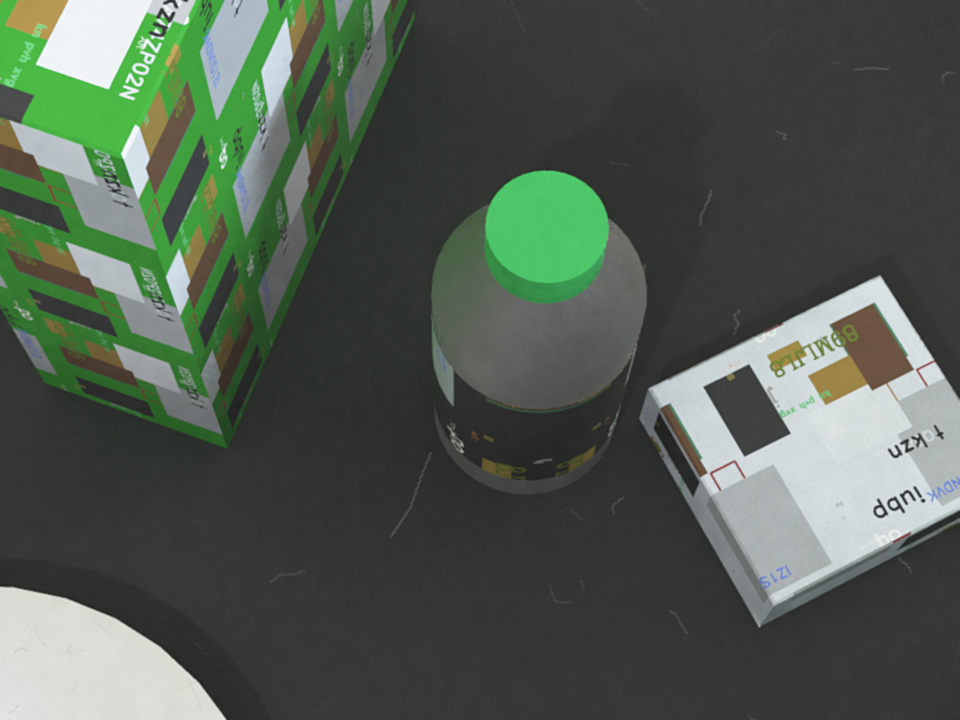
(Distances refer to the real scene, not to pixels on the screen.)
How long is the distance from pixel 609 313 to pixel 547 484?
0.328 feet

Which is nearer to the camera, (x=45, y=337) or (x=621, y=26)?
(x=45, y=337)

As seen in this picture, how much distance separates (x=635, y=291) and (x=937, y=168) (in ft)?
0.563

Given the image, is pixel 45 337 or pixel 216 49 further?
pixel 45 337

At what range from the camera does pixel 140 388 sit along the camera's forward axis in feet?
1.801

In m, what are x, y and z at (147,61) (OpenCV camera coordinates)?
(-0.071, -0.063, 0.399)

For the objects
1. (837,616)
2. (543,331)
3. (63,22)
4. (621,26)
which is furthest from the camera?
(621,26)

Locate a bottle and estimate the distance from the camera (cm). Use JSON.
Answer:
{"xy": [534, 334], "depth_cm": 47.4}

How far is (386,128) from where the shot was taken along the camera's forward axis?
616mm

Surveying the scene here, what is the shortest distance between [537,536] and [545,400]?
88 mm

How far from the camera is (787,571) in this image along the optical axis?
1.759ft

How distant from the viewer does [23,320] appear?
52.8cm

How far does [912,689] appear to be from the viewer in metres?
0.555

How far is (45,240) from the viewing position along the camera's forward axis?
45.7cm

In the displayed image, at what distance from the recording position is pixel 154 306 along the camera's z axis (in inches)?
18.66

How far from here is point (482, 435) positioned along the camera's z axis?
1.743 feet

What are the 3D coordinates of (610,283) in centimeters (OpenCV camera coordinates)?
(3.3, -1.9, 47.7)

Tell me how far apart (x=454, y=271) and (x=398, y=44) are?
0.157 m
